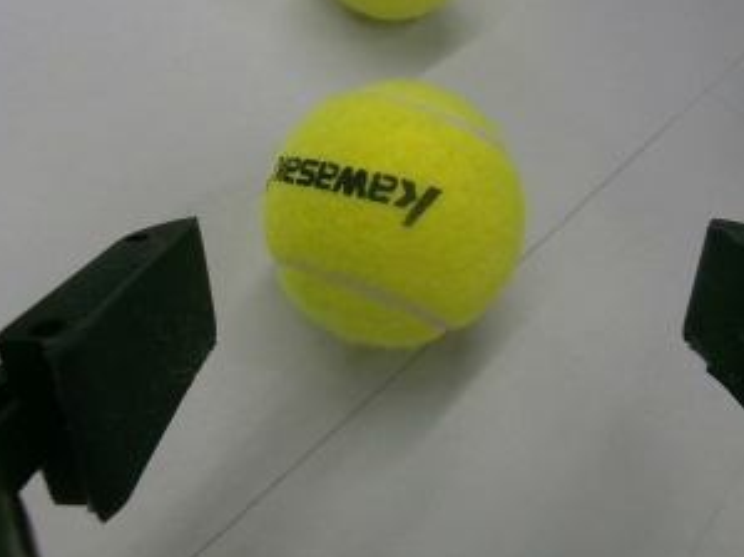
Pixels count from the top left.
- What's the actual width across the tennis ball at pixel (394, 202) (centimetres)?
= 6
